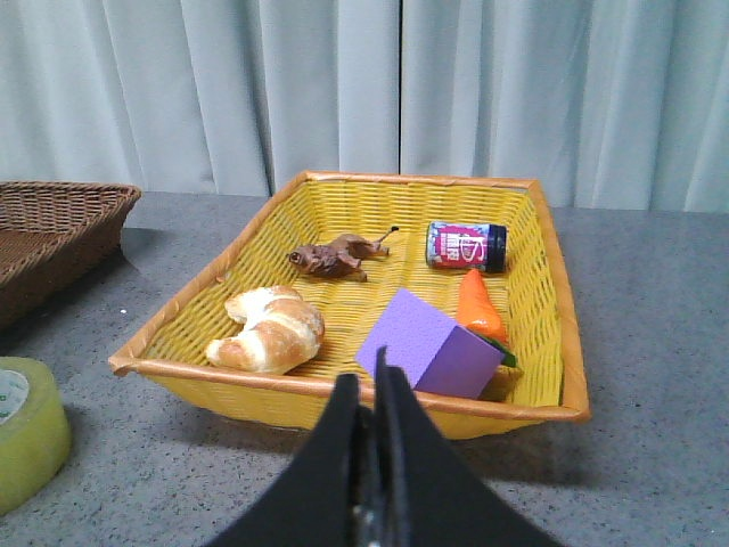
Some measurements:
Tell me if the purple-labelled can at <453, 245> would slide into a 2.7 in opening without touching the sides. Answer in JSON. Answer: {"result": true}
